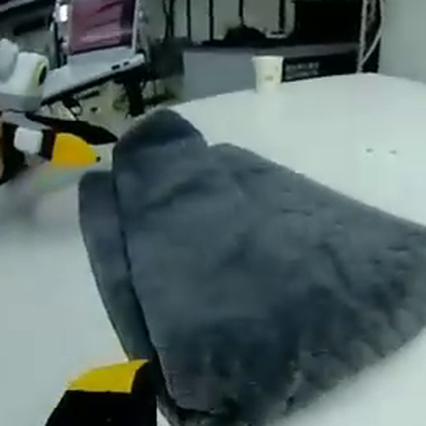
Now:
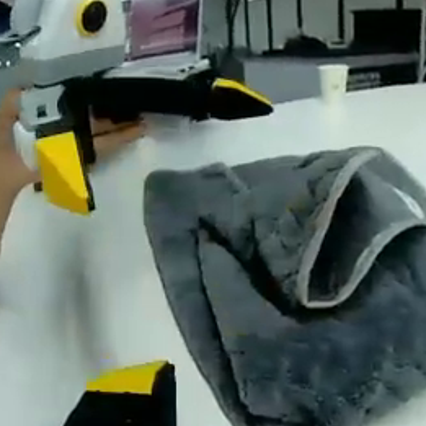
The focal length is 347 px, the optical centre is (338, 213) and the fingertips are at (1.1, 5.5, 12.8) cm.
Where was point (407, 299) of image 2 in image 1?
[328, 290]
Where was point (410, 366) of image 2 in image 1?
[328, 355]
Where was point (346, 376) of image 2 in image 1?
[268, 367]
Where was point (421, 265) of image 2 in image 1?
[345, 256]
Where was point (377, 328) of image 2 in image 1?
[297, 320]
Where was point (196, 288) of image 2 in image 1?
[127, 286]
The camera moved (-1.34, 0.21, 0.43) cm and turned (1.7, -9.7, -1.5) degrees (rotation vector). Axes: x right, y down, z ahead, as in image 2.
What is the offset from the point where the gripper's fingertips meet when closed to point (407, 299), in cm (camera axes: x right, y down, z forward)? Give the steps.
In image 1: (328, 290)
Lens distortion: too large to triangulate
Depth ~ 19.7 cm
Right of the camera = (x - centre x) * depth / focal length = (407 - 338) * 19.7 / 347 = 3.9 cm
Down from the camera = (y - centre y) * depth / focal length = (299 - 213) * 19.7 / 347 = 4.9 cm
From the fingertips = (right, down, depth) - fingertips = (3.9, 4.9, 19.7) - (1.1, 5.5, 12.8) = (2.8, -0.6, 6.9) cm
Between the fingers? no
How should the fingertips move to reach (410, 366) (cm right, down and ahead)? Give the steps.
In image 1: (328, 355)
Lens distortion: too large to triangulate
Depth ~ 15.1 cm
Right of the camera ~ 3.4 cm
Down from the camera ~ 7.3 cm
From the fingertips = (right, down, depth) - fingertips = (3.4, 7.3, 15.1) - (1.1, 5.5, 12.8) = (2.3, 1.8, 2.3) cm
Between the fingers? no
